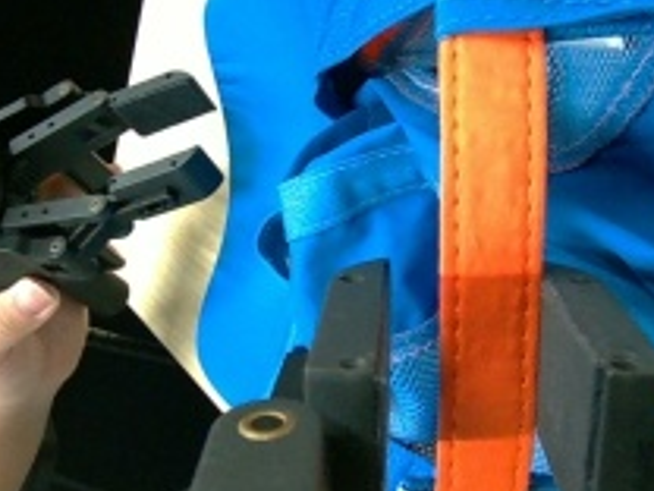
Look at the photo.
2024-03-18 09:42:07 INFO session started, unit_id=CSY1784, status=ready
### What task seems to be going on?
The gripper seems to be grasping an orange strap on a blue fabric item.

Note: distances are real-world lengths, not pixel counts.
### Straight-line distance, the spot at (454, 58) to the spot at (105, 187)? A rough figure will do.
29 centimeters

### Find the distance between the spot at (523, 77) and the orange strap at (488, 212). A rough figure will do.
2 centimeters

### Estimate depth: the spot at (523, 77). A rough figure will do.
9 centimeters

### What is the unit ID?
CSY1784

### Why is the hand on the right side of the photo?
The hand is actually on the left side of the photo.

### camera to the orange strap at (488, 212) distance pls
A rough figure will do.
9 centimeters

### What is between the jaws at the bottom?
an orange strap

